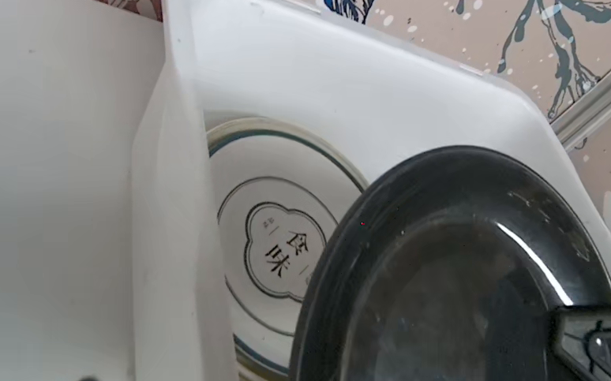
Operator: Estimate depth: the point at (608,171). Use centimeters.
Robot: It's about 79.4cm away.
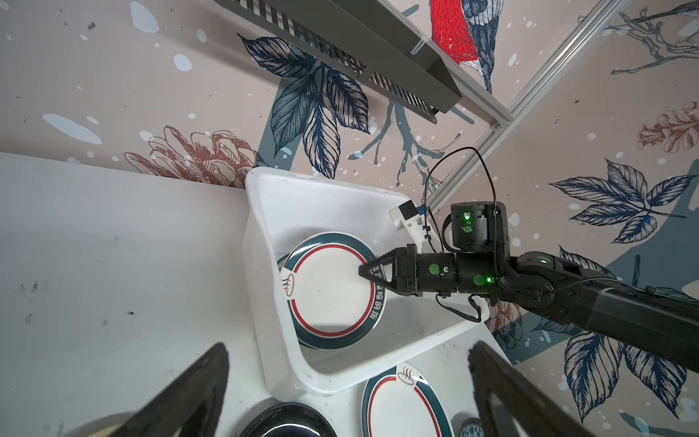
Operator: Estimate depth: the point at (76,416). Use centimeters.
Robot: It's about 23.7cm away.
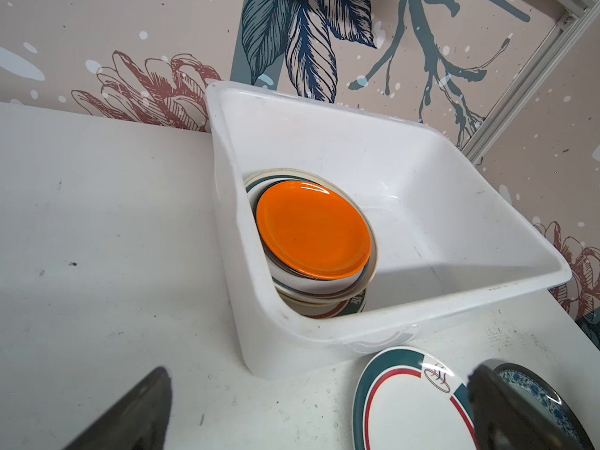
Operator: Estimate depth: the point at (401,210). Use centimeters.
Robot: It's about 58.7cm away.
